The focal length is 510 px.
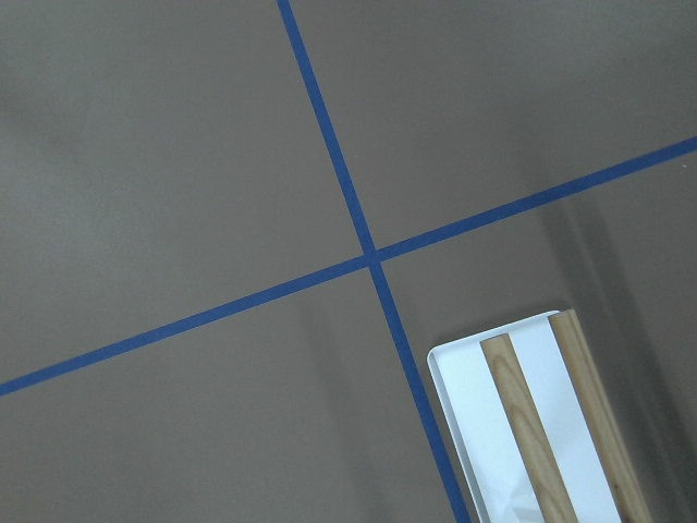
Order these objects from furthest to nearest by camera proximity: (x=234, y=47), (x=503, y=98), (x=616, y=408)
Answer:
(x=234, y=47) > (x=503, y=98) > (x=616, y=408)

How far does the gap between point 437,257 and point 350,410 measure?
13.6cm

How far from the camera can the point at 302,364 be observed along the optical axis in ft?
1.313

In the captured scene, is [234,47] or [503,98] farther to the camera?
[234,47]

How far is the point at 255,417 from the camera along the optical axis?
0.400 metres

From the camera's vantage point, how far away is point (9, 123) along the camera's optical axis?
467mm

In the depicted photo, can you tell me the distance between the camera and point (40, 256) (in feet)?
1.460

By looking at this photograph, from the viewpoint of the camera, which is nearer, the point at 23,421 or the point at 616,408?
the point at 616,408

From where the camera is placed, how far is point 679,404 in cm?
35.9

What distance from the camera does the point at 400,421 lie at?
384 millimetres

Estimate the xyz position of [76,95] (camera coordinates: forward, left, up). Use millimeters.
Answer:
(461, 249, 154)

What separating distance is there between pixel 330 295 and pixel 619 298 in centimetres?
21.6

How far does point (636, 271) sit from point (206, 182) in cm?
34.8

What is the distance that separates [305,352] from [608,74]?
32.3 centimetres

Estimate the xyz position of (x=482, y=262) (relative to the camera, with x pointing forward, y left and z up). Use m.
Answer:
(0.391, -0.103, 0.002)

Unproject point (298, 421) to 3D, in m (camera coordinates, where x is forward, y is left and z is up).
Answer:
(0.395, 0.039, -0.122)

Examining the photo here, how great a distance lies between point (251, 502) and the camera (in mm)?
392

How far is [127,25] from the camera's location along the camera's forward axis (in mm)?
463

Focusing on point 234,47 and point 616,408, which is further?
point 234,47

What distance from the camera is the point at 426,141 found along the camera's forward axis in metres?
0.410

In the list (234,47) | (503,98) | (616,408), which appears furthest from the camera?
(234,47)

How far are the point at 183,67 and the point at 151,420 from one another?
30.4 centimetres

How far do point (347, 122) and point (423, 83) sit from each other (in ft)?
0.227
